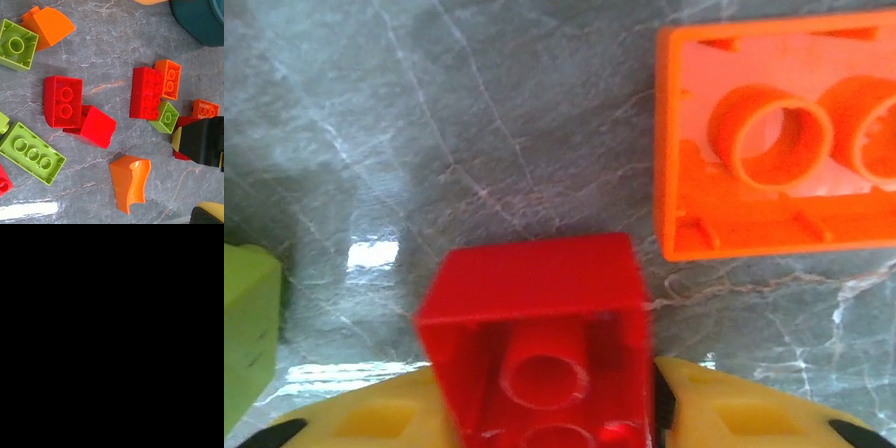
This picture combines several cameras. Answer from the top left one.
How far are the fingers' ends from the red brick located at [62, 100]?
Close to 15.1 centimetres.
